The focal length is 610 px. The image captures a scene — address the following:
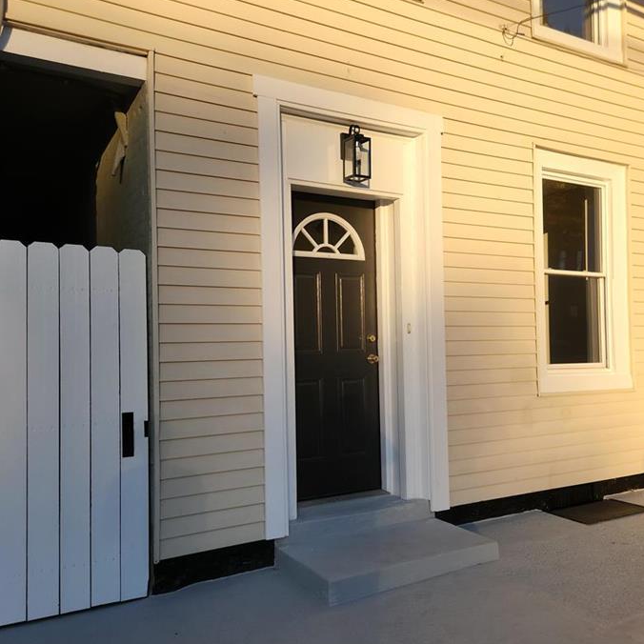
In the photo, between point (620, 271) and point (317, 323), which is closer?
point (317, 323)

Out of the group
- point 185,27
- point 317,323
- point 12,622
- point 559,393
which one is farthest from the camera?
point 559,393

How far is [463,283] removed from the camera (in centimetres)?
446

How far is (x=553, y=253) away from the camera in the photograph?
517 centimetres

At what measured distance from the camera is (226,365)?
11.5ft

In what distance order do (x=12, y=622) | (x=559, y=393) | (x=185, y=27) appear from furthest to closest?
(x=559, y=393)
(x=185, y=27)
(x=12, y=622)

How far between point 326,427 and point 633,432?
9.69 ft

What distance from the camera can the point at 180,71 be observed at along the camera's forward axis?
11.3 feet

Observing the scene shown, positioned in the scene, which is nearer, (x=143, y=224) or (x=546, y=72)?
(x=143, y=224)

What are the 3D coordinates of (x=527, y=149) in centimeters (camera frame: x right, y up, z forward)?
(161, 136, 482)

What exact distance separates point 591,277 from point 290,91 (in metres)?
3.22

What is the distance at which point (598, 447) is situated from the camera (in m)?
5.12

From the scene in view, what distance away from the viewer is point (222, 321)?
11.5 feet

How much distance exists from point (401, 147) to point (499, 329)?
154 cm

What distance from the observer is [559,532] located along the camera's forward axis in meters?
4.28

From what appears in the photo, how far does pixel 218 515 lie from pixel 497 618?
154 cm

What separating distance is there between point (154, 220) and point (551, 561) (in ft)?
10.1

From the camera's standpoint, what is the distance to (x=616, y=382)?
17.3 ft

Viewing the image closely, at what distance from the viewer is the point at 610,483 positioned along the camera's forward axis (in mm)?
5202

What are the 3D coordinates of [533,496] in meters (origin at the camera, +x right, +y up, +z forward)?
(1.62, -1.34, 4.74)

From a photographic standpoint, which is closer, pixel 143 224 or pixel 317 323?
pixel 143 224

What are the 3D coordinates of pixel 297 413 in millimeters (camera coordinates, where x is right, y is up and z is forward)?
(-159, -600, 4016)

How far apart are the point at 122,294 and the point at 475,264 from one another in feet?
8.32
